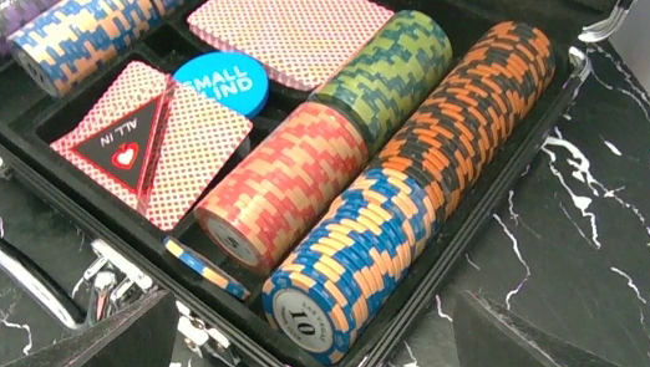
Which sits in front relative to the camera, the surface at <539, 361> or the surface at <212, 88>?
surface at <539, 361>
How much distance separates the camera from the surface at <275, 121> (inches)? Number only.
10.8
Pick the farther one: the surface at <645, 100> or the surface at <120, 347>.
surface at <645, 100>
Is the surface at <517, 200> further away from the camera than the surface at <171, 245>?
yes
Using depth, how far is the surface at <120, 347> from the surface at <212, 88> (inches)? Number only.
7.2
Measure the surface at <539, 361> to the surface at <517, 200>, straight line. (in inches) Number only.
6.9
